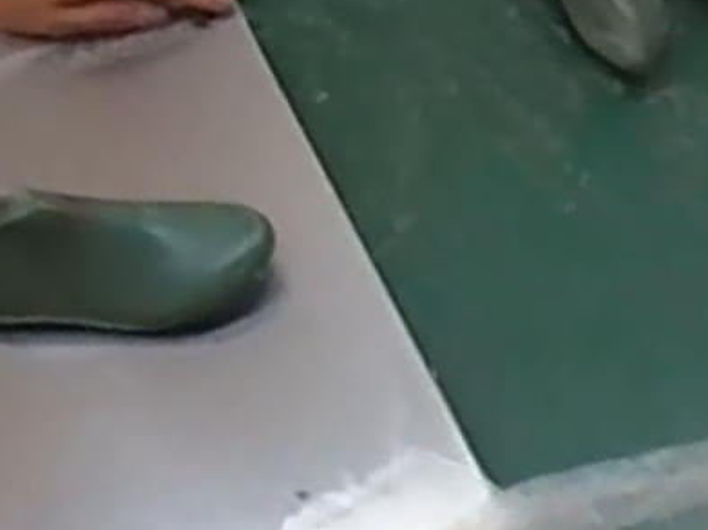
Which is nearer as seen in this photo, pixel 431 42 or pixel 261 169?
pixel 261 169

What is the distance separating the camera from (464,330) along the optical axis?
726 millimetres

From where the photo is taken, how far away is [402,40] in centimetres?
84.1

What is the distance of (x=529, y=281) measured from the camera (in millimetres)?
748

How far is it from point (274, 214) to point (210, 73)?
114 mm

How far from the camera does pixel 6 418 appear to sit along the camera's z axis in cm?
72.2

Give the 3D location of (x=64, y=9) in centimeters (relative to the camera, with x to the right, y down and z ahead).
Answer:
(-16.0, -14.2, 78.5)

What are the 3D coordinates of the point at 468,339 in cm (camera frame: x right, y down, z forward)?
(6.1, 3.9, 72.3)

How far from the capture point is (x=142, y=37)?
82.7 centimetres

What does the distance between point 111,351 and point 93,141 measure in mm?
133

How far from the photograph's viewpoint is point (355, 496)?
655mm

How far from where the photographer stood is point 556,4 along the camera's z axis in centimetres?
84.4

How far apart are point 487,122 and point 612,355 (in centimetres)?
16.8

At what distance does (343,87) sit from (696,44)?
21.8cm

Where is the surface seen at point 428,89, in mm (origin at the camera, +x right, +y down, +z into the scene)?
(45, -106, 821)

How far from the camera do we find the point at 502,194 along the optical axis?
777 mm

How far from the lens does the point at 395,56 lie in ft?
2.743

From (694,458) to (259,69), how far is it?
366mm

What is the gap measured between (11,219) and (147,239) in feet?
0.215
